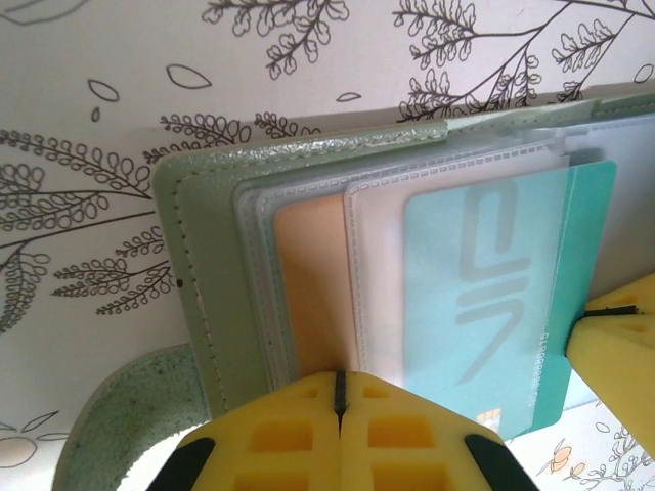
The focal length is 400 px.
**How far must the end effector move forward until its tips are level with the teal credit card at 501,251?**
14 mm

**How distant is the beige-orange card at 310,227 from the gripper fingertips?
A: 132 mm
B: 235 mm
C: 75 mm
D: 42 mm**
D

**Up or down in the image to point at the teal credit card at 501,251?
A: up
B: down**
A

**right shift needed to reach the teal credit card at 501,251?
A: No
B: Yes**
B

